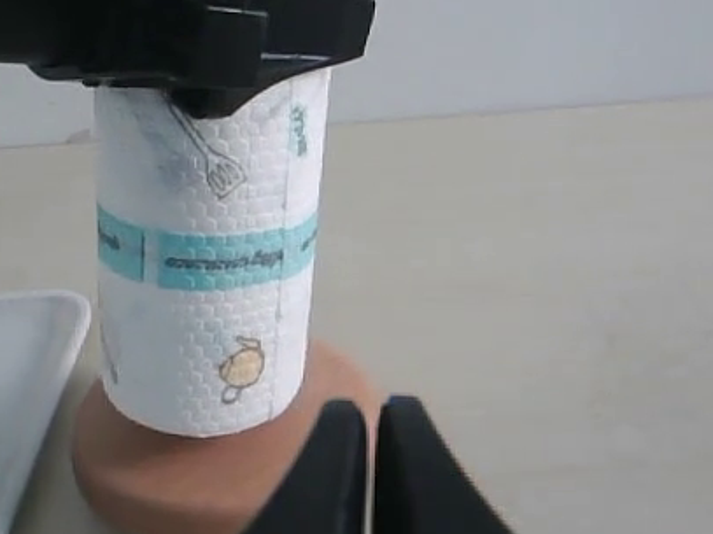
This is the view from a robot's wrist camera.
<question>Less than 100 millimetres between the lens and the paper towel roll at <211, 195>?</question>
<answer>no</answer>
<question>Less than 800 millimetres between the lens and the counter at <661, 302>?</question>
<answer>yes</answer>
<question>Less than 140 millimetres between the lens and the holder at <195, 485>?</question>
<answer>no</answer>
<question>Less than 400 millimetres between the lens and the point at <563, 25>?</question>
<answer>no</answer>
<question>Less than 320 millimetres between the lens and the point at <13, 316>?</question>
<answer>no</answer>
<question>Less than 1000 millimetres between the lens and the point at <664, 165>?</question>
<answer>yes</answer>
